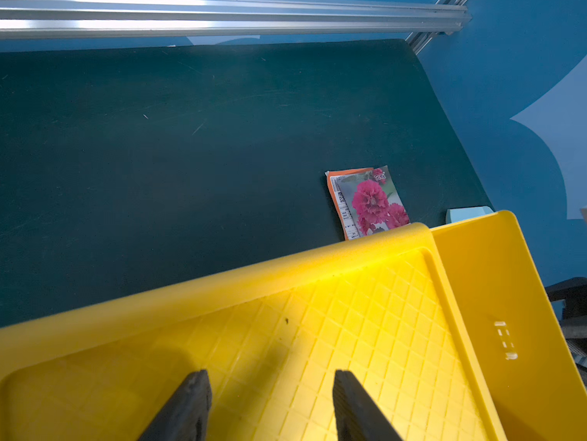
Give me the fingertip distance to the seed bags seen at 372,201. The fingertips are 0.375 m from the seed bags seen at 372,201.
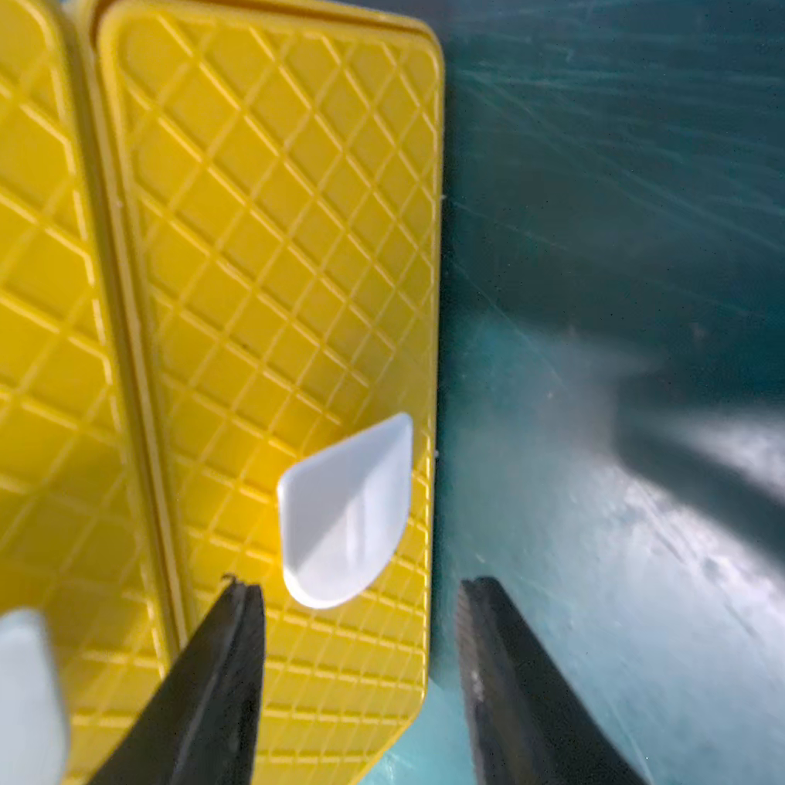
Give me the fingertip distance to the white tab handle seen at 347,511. The fingertips are 0.020 m from the white tab handle seen at 347,511.
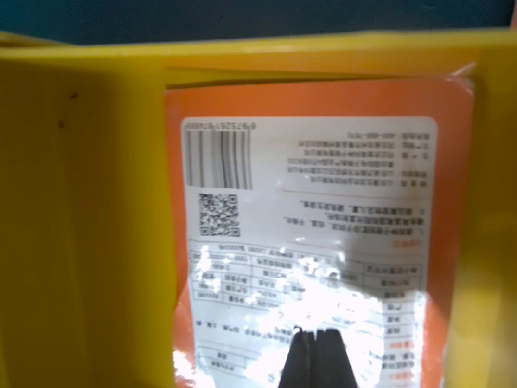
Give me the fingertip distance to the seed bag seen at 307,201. The fingertips are 0.051 m from the seed bag seen at 307,201.
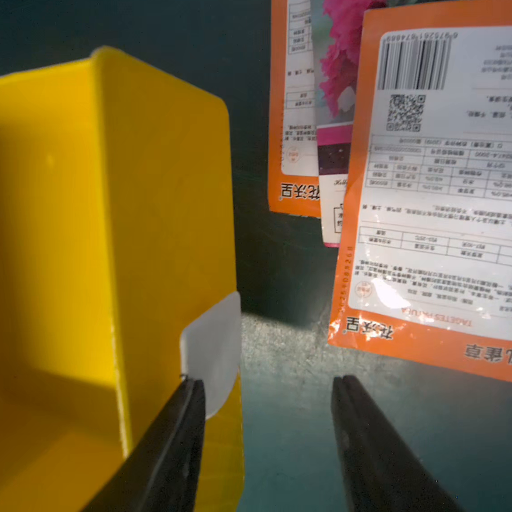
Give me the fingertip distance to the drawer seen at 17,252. The fingertips are 0.190 m from the drawer seen at 17,252.
